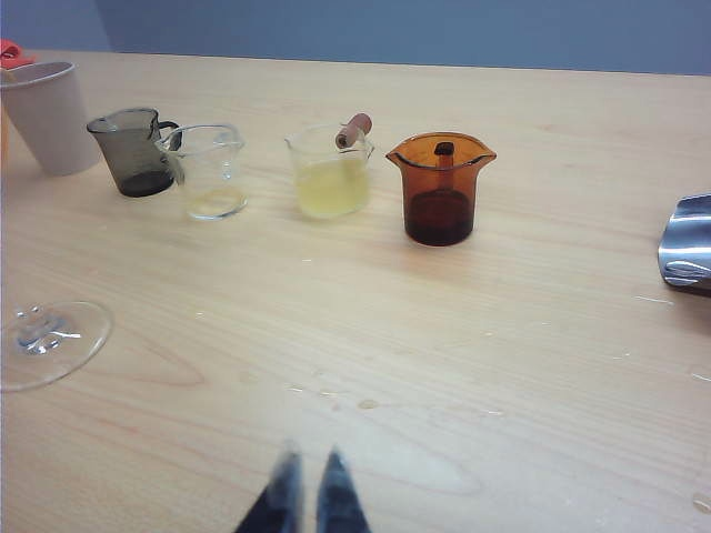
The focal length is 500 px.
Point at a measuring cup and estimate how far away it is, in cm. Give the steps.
Position in the image: (331, 180)
Endpoints: (294, 177), (366, 163)
Apparent size = √((366 − 294)² + (177 − 163)²) = 73 px
True size ≈ 5.8 cm
Depth = focal length × true size ÷ apparent size = 500 × 5.8 ÷ 73 = 39.7 cm
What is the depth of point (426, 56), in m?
0.701
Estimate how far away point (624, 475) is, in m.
0.212
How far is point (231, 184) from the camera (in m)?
0.432
